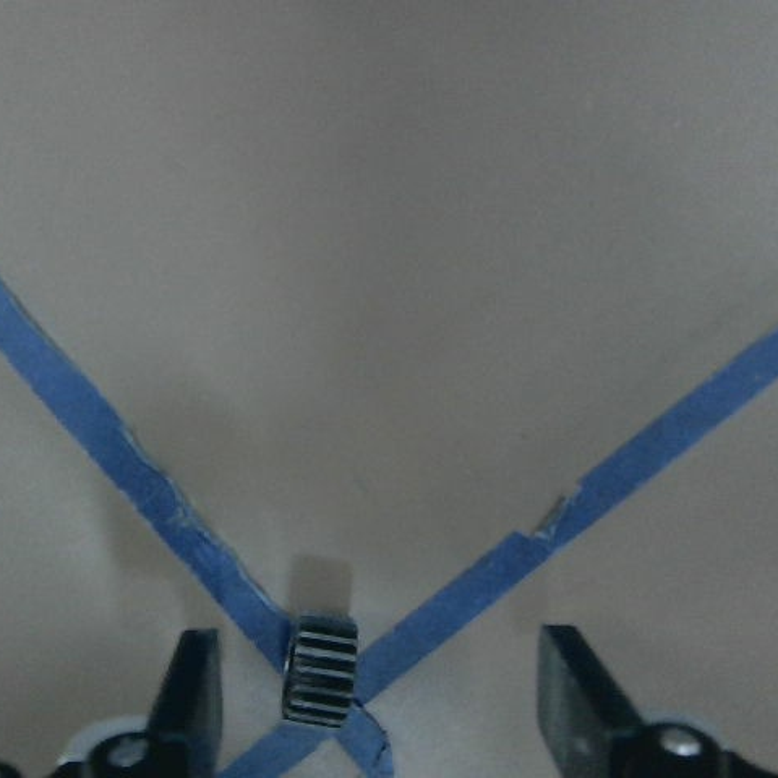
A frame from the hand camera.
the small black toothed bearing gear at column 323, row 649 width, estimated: 0.014 meters
